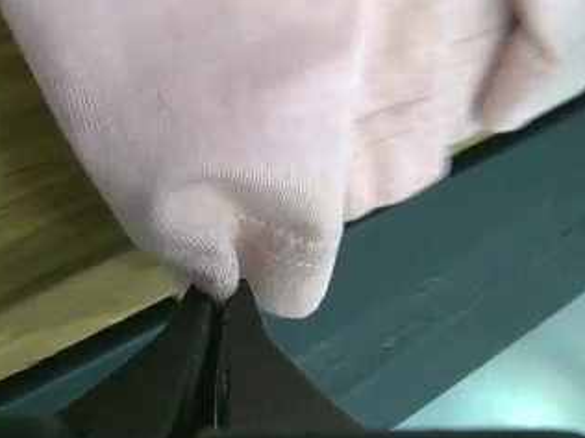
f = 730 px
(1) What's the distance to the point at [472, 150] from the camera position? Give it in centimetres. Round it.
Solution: 24 centimetres
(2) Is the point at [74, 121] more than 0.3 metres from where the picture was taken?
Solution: no
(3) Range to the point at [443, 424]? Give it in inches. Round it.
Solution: 14 inches
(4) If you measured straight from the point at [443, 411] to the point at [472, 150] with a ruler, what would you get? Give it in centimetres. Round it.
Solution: 15 centimetres
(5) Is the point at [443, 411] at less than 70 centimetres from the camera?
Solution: yes
